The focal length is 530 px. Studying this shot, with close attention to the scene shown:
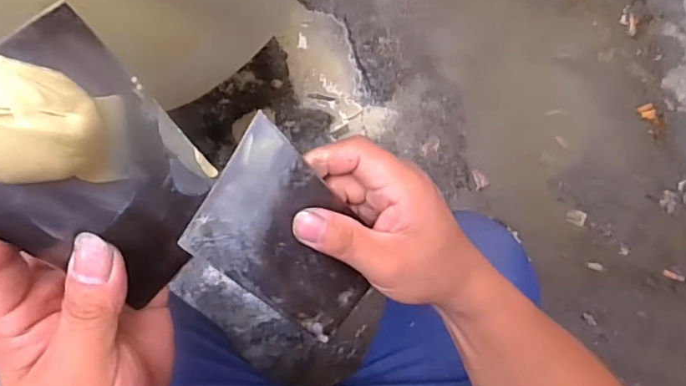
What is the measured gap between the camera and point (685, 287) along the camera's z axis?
951 millimetres

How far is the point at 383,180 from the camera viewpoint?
28.6 cm

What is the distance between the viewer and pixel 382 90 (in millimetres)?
963

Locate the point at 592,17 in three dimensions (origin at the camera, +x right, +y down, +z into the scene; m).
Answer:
(0.484, -0.338, 1.044)

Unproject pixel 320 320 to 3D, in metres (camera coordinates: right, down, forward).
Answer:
(-0.014, 0.079, 0.323)

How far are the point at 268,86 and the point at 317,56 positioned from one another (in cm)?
10.3

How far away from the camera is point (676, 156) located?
1.005 meters

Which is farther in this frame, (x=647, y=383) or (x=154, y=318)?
(x=647, y=383)

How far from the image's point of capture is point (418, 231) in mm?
291

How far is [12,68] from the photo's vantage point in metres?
0.163

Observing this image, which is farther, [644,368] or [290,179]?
[644,368]

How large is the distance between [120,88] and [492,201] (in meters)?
0.866

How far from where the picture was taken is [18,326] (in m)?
0.208

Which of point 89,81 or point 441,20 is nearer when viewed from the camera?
point 89,81

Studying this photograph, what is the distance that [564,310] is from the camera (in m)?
0.952

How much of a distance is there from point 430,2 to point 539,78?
241 mm

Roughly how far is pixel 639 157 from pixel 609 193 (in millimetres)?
97

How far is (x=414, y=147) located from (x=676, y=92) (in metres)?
0.523

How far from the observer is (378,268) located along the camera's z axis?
0.291 m

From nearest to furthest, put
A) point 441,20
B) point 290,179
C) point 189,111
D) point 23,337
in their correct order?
1. point 23,337
2. point 290,179
3. point 189,111
4. point 441,20

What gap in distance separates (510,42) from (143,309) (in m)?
0.892

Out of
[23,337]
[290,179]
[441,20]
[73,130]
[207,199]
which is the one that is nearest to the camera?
[73,130]

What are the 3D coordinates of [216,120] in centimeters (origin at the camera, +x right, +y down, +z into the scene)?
(-21.7, -12.2, 92.9)
